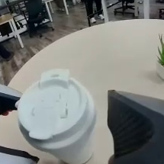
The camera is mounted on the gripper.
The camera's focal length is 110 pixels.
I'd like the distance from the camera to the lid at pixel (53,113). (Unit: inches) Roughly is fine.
4 inches

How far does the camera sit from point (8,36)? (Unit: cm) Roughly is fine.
260 centimetres

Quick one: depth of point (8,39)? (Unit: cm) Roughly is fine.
264 centimetres

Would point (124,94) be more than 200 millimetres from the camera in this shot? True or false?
false

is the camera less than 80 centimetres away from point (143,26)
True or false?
true

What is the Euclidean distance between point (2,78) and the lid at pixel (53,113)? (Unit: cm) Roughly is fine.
189 centimetres

